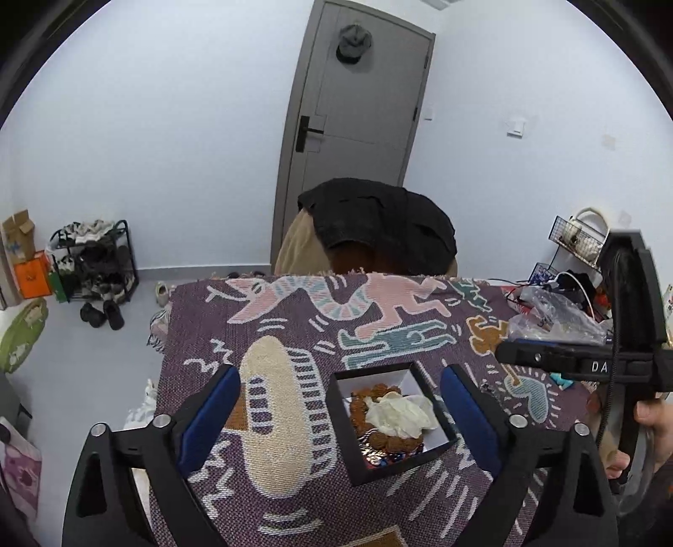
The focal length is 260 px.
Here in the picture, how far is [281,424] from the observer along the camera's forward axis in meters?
0.261

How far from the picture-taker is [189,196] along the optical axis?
134.1 centimetres

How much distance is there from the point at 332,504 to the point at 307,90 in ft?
5.695

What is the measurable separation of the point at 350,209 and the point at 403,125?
1.332 m

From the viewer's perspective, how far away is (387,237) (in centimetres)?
72.2

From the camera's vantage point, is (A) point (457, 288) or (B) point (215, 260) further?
(B) point (215, 260)

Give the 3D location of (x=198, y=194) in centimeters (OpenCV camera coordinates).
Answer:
(-87.2, -61.4, 136.0)

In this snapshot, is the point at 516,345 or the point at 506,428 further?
the point at 516,345

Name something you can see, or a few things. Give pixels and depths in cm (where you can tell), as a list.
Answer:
- open black box (357, 420)
- patterned cloth (294, 320): 41.5 cm

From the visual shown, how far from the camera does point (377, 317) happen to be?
46.1 centimetres

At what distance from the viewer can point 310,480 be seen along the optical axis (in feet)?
0.692

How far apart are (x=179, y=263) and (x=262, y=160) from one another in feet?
2.978

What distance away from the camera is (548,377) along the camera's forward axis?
38.6 cm

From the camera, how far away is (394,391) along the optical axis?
287mm

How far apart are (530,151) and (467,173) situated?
0.422 meters

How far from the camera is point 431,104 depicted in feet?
4.358

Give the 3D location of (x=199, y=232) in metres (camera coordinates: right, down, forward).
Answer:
(-0.922, -0.398, 1.503)

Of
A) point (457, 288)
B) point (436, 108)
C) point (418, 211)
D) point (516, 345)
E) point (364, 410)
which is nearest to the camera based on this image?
point (516, 345)
